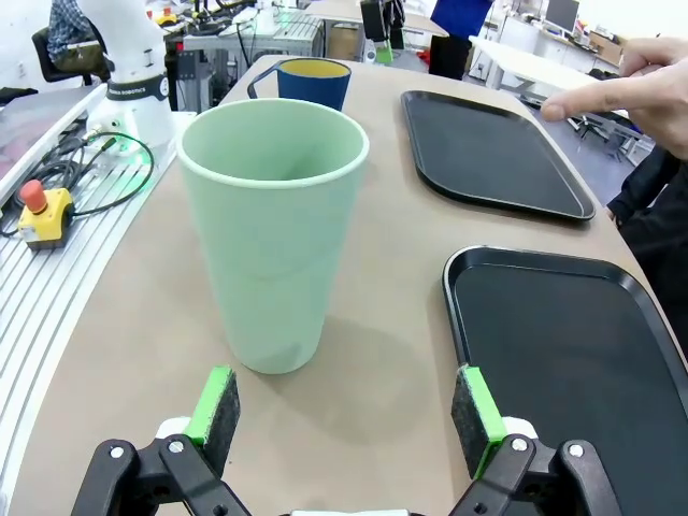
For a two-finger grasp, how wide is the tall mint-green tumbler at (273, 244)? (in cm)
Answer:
The estimated width of the tall mint-green tumbler at (273, 244) is 7.3 centimetres.
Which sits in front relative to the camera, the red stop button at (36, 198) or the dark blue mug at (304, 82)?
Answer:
In the depth comparison of the red stop button at (36, 198) and the dark blue mug at (304, 82), the closer one is the dark blue mug.
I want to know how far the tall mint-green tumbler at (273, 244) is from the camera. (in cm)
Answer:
Relative to the camera, the tall mint-green tumbler at (273, 244) sits at a depth of 16.2 centimetres.
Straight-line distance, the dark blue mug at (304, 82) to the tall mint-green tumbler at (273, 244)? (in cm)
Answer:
Measured in 3D, the distance from the dark blue mug at (304, 82) to the tall mint-green tumbler at (273, 244) is 25.6 centimetres.
